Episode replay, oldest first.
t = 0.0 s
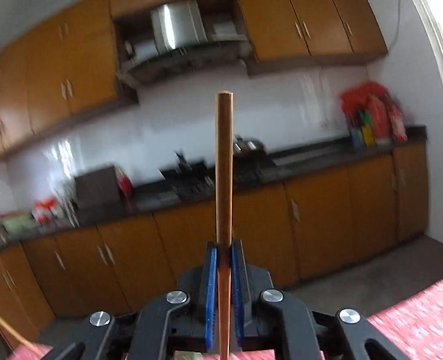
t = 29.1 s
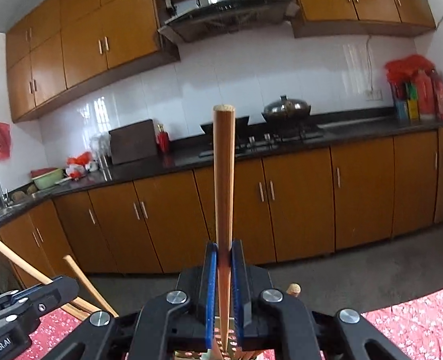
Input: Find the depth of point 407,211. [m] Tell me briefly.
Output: Measured from the camera, point 407,211 is 1.27 m away.
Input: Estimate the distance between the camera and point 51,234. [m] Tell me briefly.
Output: Point 51,234 has a depth from the camera of 1.49 m.
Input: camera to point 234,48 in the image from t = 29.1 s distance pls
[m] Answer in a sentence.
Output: Seen from the camera, point 234,48 in the image from t = 29.1 s lies at a depth of 1.68 m.
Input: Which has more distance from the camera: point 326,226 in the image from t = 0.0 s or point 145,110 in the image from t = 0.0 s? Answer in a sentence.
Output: Between point 145,110 in the image from t = 0.0 s and point 326,226 in the image from t = 0.0 s, the more distant from the lens is point 145,110 in the image from t = 0.0 s.
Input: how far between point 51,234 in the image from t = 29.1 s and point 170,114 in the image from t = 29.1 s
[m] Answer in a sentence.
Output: The segment joining point 51,234 in the image from t = 29.1 s and point 170,114 in the image from t = 29.1 s has a length of 1.31 m.
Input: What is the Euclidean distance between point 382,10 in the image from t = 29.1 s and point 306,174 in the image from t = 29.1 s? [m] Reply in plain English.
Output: Straight-line distance, point 382,10 in the image from t = 29.1 s to point 306,174 in the image from t = 29.1 s: 1.31 m.
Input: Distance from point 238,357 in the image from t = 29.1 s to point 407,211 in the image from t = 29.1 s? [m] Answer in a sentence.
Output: A straight line from point 407,211 in the image from t = 29.1 s to point 238,357 in the image from t = 29.1 s would be 1.60 m long.
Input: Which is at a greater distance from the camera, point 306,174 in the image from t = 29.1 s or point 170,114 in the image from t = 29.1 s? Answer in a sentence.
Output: Seen from the camera, of point 306,174 in the image from t = 29.1 s and point 170,114 in the image from t = 29.1 s the further one is point 170,114 in the image from t = 29.1 s.
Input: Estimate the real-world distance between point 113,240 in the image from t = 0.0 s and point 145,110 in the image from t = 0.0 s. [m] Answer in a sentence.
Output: The straight-line distance between point 113,240 in the image from t = 0.0 s and point 145,110 in the image from t = 0.0 s is 1.03 m.
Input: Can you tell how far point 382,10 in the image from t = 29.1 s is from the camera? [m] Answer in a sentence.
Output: Measured from the camera, point 382,10 in the image from t = 29.1 s is 1.11 m away.
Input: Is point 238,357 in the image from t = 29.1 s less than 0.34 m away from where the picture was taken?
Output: Yes.
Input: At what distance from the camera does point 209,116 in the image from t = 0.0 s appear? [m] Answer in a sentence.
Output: Looking through the camera, point 209,116 in the image from t = 0.0 s is about 1.87 m away.
